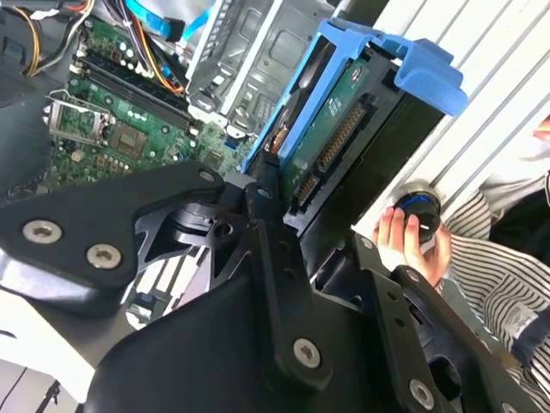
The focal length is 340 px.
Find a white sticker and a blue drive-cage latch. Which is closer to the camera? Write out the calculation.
White sticker: at (520, 316), depth ≈ 61.4 cm
Blue drive-cage latch: at (426, 75), depth ≈ 9.6 cm
Depths: 9.6 < 61.4
Closer to the camera: blue drive-cage latch
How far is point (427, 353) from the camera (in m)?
0.101
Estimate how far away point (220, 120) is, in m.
0.280
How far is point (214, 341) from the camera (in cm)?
6.5
